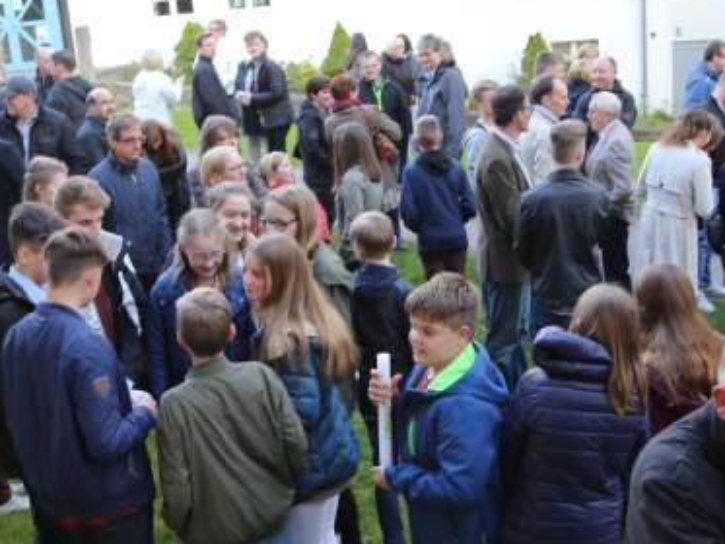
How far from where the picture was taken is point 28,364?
3.68 meters

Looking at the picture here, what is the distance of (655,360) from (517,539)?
3.00 feet

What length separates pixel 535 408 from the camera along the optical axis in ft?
11.3

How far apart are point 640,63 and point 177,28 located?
1199cm

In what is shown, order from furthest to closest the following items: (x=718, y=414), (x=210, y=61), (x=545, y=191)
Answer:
(x=210, y=61) → (x=545, y=191) → (x=718, y=414)

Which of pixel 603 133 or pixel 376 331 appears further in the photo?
pixel 603 133

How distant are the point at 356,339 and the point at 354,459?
3.45ft

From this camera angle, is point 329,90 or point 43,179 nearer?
point 43,179

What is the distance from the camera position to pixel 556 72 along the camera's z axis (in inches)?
356

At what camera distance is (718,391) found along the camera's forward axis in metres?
2.49

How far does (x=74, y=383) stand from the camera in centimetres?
362

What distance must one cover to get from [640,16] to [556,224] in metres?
20.1

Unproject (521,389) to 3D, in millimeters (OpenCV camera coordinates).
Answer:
(551, 406, 3517)

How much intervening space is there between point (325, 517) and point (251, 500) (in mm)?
550

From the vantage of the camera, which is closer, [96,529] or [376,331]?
[96,529]

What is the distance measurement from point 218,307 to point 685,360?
70.2 inches

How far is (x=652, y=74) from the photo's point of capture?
25198 mm

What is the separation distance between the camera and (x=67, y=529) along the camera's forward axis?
393cm

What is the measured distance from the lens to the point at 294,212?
16.9 ft

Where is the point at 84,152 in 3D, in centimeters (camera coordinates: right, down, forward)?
(-228, -98, 867)

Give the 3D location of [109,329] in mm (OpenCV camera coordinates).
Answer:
(-1200, 275, 4979)

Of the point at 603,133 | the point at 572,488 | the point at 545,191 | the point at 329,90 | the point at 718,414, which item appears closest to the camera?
the point at 718,414

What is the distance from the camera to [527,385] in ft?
11.5
